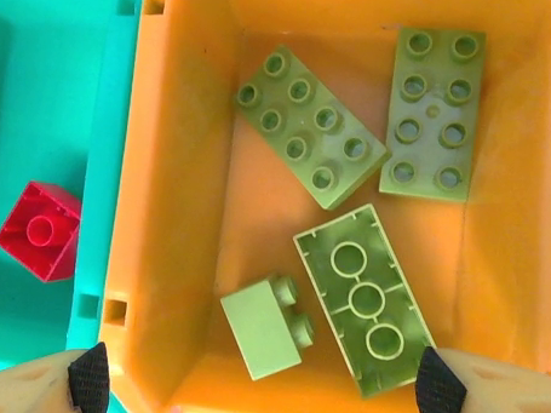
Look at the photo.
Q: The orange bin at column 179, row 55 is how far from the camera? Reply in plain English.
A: It's 14 centimeters away.
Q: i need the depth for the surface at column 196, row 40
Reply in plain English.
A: 15 centimeters from the camera.
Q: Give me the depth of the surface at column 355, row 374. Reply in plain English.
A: It's roughly 17 centimeters from the lens.
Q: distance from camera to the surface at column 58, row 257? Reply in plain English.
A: 20 centimeters from the camera.
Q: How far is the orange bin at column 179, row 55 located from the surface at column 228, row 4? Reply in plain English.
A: ~5 centimeters
